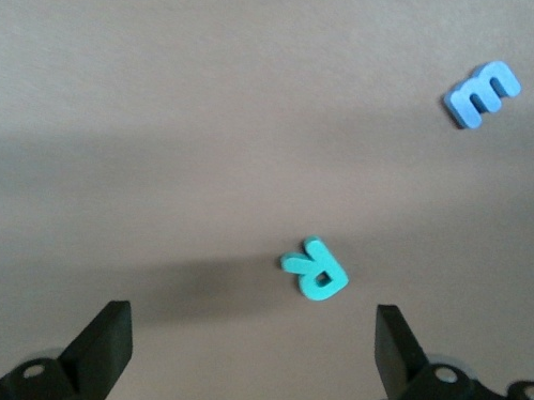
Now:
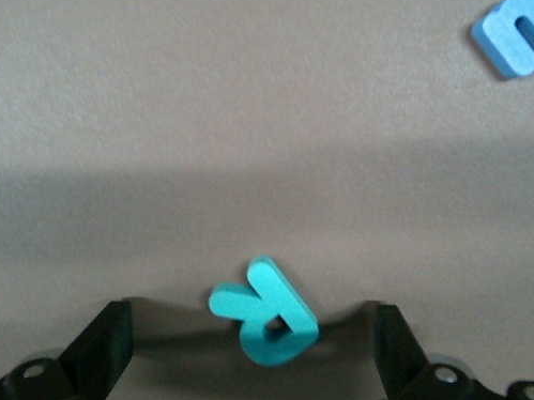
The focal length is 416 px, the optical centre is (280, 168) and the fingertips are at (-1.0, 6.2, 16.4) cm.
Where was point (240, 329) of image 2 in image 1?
[300, 279]
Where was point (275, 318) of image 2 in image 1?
[322, 273]
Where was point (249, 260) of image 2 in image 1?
[304, 238]
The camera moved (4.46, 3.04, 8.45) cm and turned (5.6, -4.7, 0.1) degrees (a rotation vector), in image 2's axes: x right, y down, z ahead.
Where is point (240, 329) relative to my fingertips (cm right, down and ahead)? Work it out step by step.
Same point in image 1: (300, 279)
Lens distortion: small
With the camera's turn undone = (300, 279) rotated by (-5.6, 4.7, -0.1) degrees = (336, 325)
Shift in x = 336 − 240 = 96 px
Pixels from centre = 336 − 280 = 56 px
Depth = (focal length × move right − pixels from centre × move ahead) / shift = (416 × 4.46 − 56 × 8.45) / 96 = (1855.36 − 473.2) / 96 = 1382.16 / 96 = 14.4 cm
Right of the camera = (x − centre x) × depth / focal length = (240 − 280) × 14.4 / 416 = -1.4 cm
Down from the camera = (y − centre y) × depth / focal length = (329 − 168) × 14.4 / 416 = 5.6 cm
From the fingertips = (right, down, depth) − fingertips = (-1.4, 5.6, 14.4) − (-1.0, 6.2, 16.4) = (-0.4, -0.6, -2.0) cm
Between the fingers? yes
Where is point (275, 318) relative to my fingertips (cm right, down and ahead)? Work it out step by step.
Same point in image 1: (322, 273)
Lens distortion: small
With the camera's turn undone = (322, 273) rotated by (-5.6, 4.7, -0.1) degrees = (359, 319)
Shift in x = 359 − 275 = 84 px
Pixels from centre = 359 − 280 = 79 px
Depth = (focal length × move right − pixels from centre × move ahead) / shift = (416 × 4.46 − 79 × 8.45) / 84 = (1855.36 − 667.55) / 84 = 1187.81 / 84 = 14.1 cm
Right of the camera = (x − centre x) × depth / focal length = (275 − 280) × 14.1 / 416 = -0.2 cm
Down from the camera = (y − centre y) × depth / focal length = (318 − 168) × 14.1 / 416 = 5.1 cm
From the fingertips = (right, down, depth) − fingertips = (-0.2, 5.1, 14.1) − (-1.0, 6.2, 16.4) = (0.8, -1.1, -2.3) cm
Between the fingers? maybe
